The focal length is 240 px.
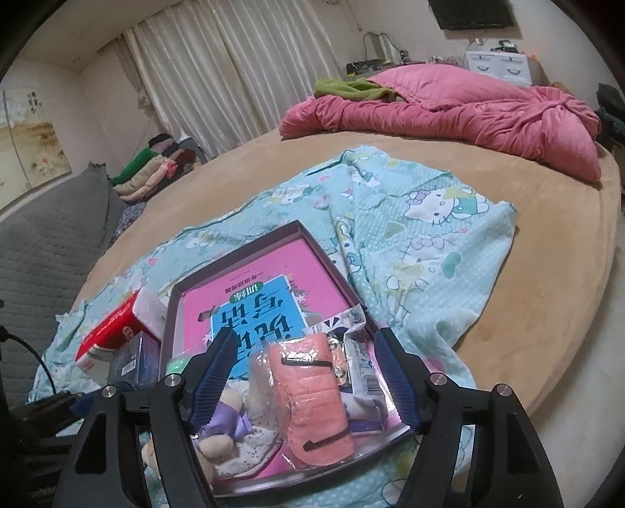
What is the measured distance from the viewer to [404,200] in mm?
332

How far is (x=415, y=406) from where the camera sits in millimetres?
63

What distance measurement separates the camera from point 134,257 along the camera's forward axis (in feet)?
2.085

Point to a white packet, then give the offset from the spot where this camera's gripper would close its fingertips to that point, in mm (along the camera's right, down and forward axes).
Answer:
(363,367), offset (40, 37, 35)

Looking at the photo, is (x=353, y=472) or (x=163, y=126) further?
(x=163, y=126)

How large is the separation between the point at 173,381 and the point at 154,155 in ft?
6.836

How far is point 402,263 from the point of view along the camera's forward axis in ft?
0.819

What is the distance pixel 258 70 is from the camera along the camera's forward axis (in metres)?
2.035

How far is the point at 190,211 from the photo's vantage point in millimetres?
721

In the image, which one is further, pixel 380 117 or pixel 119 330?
pixel 380 117

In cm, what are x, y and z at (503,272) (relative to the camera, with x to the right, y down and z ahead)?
(20.3, 0.6, 19.0)

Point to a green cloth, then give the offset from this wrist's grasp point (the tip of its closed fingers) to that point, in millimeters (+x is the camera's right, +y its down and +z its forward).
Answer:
(352,88), offset (184, -792, 672)

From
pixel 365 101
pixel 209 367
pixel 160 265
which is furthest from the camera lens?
pixel 365 101

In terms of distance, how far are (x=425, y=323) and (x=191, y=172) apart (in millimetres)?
1797

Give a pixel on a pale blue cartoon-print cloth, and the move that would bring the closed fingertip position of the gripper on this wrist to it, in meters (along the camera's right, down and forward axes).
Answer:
(430, 242), offset (0.141, -0.065, 0.127)

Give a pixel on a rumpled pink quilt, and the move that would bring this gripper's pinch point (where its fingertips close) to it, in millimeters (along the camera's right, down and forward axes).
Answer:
(449,113), offset (344, -411, 295)

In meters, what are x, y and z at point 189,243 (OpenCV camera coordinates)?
(-0.286, -0.059, 0.530)

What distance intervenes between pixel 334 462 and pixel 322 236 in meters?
0.292

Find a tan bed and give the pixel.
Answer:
(547, 242)

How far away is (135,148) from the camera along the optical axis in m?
1.958

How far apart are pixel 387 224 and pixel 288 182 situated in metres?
0.342

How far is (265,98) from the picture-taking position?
226.8 cm
